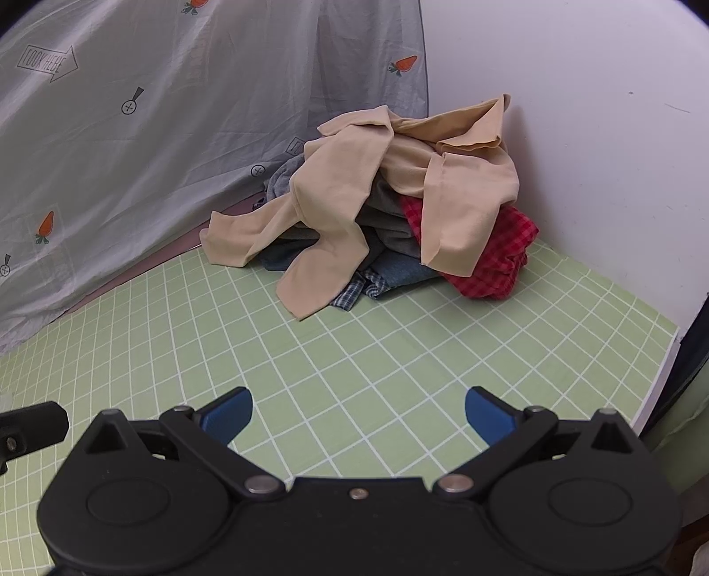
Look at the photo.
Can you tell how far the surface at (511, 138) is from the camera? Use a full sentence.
In this image, the depth of the surface at (511, 138) is roughly 0.467 meters.
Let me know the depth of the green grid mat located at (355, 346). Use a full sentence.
The green grid mat located at (355, 346) sits 0.375 meters from the camera.
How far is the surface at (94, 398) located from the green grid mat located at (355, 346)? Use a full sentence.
A string stretched from the surface at (94, 398) to the green grid mat located at (355, 346) would measure 0.369 meters.
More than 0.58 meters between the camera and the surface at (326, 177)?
nope
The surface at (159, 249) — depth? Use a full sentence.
In camera coordinates, the surface at (159, 249) has a depth of 0.556 meters.
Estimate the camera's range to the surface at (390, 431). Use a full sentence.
Measured from the camera, the surface at (390, 431) is 0.293 meters away.
